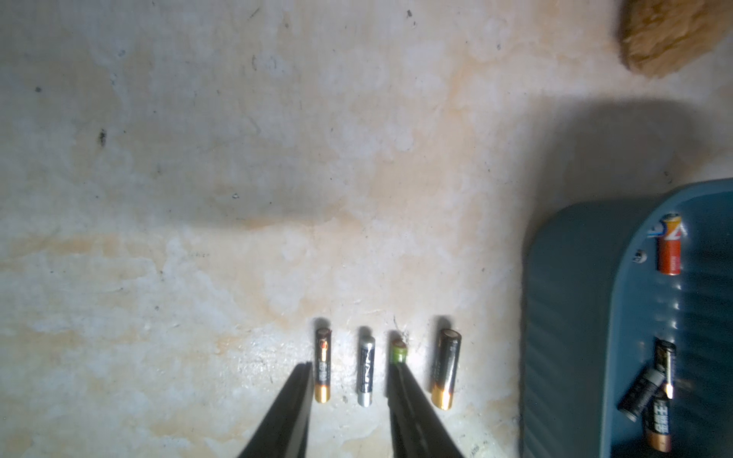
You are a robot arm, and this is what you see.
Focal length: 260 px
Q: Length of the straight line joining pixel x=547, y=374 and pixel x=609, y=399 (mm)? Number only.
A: 39
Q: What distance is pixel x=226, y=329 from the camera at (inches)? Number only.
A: 6.2
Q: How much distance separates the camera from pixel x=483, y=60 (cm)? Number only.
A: 16.3
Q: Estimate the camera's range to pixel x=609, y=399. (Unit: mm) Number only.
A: 124
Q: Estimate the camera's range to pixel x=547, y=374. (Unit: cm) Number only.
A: 16.3
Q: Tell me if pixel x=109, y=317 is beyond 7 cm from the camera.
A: yes
